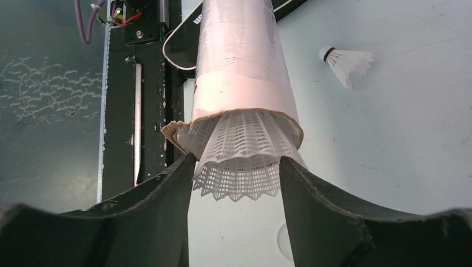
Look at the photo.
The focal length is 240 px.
Input: Looking at this frame, should the TCP go left to align with the white shuttlecock near [349, 62]? Return a boolean.
Output: False
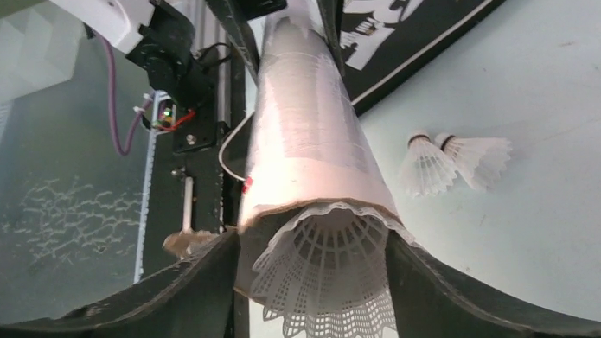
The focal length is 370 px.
Input: Looking at this frame, should the TCP go left to align with the white shuttlecock near [479, 154]? Return a boolean.
Output: False
